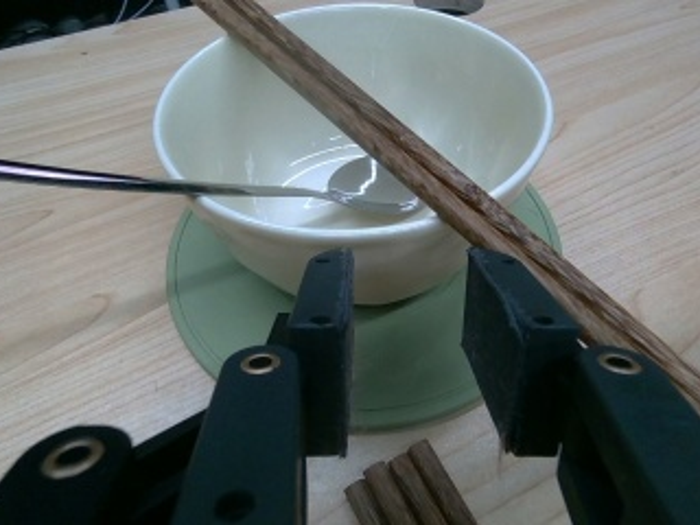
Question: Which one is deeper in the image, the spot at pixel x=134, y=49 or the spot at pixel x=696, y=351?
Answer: Between the spot at pixel x=696, y=351 and the spot at pixel x=134, y=49, the object deeper in the scene is the spot at pixel x=134, y=49.

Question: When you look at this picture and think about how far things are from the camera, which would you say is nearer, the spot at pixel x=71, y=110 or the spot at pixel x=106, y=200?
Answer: For the spot at pixel x=71, y=110 versus the spot at pixel x=106, y=200, closer to the camera is the spot at pixel x=106, y=200.

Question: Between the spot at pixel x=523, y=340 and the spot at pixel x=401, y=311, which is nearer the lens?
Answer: Of the two, the spot at pixel x=401, y=311 and the spot at pixel x=523, y=340, the one nearest the camera is the spot at pixel x=523, y=340.

